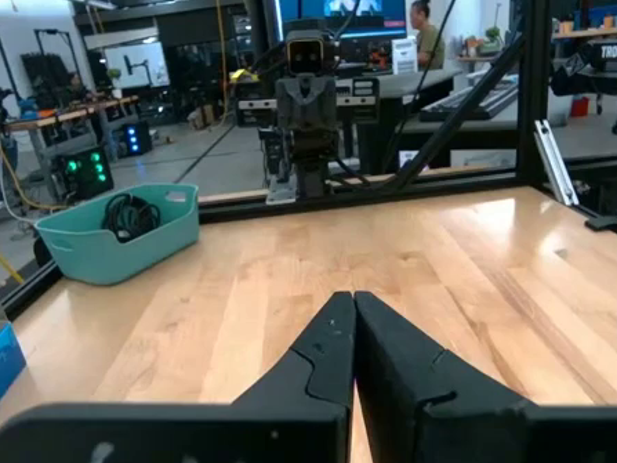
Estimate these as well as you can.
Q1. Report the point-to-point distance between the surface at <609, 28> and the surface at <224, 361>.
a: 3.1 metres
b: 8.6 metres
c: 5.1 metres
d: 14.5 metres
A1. c

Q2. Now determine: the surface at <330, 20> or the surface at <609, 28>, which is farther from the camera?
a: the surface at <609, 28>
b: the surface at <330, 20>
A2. a

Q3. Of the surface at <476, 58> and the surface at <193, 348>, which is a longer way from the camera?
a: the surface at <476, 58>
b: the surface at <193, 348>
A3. a

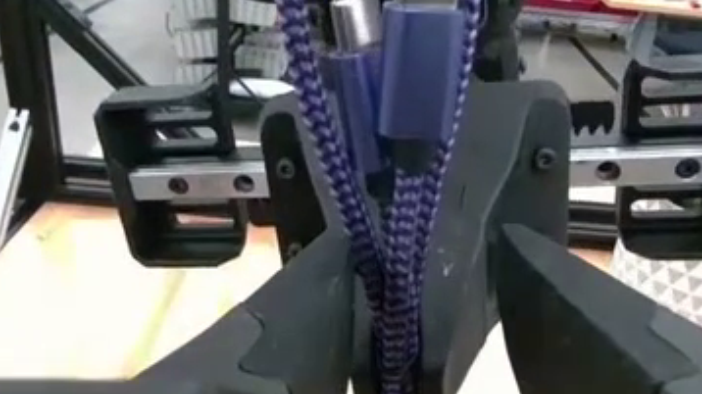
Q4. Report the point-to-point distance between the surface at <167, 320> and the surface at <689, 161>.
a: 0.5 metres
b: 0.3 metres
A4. a

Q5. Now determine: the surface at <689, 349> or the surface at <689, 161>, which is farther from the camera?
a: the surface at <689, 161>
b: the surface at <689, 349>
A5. a

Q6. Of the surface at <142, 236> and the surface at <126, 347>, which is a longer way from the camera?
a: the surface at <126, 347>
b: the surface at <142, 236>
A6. a

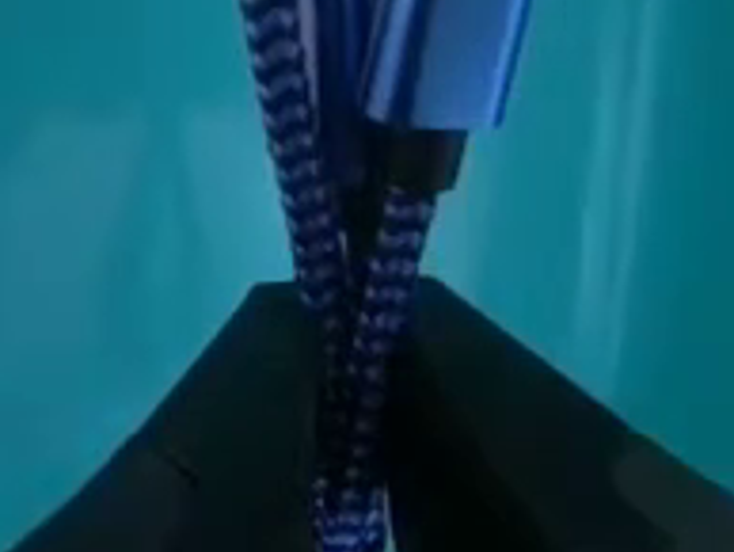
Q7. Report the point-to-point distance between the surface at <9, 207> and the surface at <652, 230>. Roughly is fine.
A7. 0.1 metres.

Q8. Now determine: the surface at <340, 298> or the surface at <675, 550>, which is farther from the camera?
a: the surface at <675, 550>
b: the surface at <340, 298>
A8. b

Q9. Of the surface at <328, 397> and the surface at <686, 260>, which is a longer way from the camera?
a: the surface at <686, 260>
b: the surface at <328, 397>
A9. a

